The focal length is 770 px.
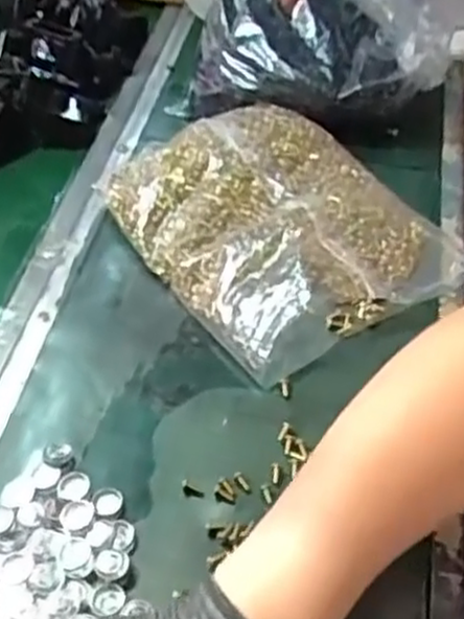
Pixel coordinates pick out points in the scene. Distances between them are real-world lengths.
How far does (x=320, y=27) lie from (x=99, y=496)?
448mm

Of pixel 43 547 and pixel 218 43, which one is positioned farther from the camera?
pixel 218 43

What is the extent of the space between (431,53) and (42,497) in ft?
1.518

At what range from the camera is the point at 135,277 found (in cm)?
58.3

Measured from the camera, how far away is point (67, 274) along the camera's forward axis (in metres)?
0.570

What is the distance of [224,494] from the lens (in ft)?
1.482

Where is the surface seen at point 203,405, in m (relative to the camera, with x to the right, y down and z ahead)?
(-0.018, 0.062, 0.500)

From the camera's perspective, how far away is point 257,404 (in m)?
0.501

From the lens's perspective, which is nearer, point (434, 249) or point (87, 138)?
point (434, 249)

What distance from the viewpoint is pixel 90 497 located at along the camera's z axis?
446 mm

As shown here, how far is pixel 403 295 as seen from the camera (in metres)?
0.541

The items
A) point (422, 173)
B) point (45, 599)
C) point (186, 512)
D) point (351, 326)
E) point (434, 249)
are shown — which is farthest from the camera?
point (422, 173)

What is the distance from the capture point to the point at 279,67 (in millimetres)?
657

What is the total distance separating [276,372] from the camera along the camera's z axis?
1.676ft

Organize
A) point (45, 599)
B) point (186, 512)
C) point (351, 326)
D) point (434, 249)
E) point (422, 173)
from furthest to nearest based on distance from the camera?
point (422, 173) > point (434, 249) > point (351, 326) > point (186, 512) > point (45, 599)

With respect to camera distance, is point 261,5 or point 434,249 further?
point 261,5

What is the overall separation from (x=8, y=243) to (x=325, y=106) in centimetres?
28.4

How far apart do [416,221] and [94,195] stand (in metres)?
0.260

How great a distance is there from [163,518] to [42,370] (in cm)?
12.8

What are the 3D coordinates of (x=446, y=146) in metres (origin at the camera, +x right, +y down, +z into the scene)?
(0.192, -0.145, 0.681)

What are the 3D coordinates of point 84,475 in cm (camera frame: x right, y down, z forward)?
(-8.7, 9.8, 45.7)

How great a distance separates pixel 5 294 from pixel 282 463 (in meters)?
0.246

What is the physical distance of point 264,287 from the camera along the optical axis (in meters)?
0.528
